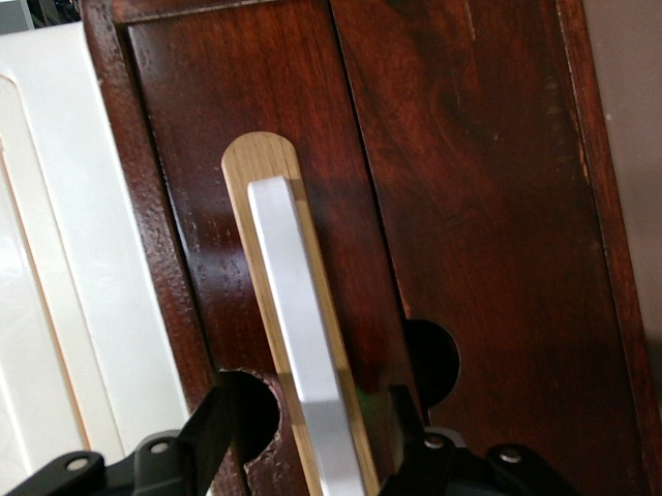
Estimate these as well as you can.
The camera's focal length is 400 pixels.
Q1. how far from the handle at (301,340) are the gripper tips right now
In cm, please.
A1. 3.9 centimeters

